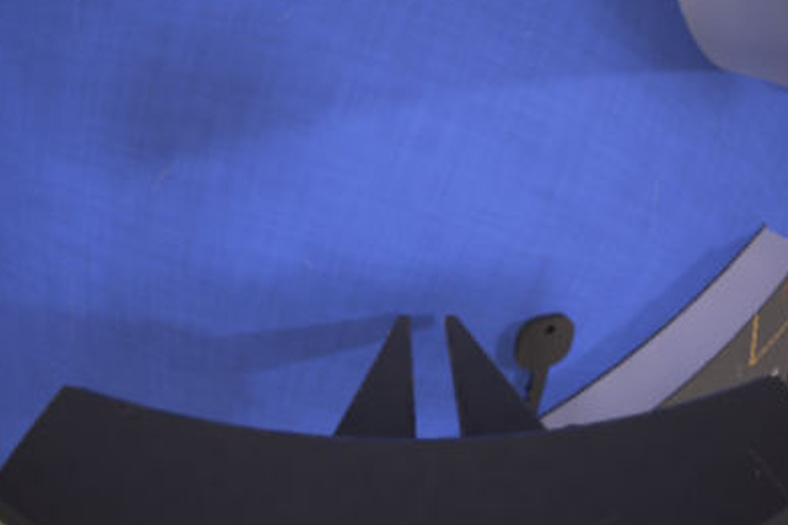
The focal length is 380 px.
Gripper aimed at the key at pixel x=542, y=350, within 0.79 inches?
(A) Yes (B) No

(B)

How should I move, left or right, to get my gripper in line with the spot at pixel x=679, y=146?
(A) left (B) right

(B)

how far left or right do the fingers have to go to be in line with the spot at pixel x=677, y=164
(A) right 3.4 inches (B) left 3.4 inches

(A)

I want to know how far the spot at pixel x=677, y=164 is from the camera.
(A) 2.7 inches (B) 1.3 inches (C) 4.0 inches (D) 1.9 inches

(C)

